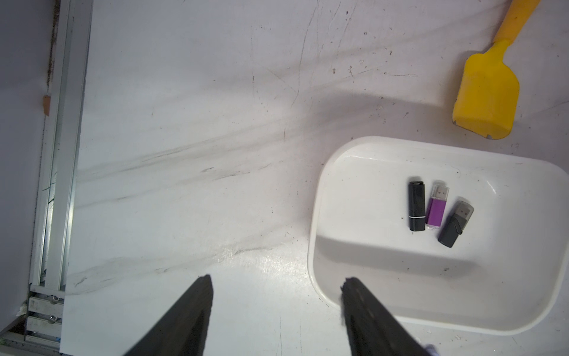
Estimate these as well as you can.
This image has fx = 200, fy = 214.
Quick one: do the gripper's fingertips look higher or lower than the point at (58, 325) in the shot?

higher

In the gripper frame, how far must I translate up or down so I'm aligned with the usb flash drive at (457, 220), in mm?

67 down

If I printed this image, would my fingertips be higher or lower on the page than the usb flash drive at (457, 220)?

lower

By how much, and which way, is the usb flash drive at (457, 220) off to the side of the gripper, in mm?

215 right

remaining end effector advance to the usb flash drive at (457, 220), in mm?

131

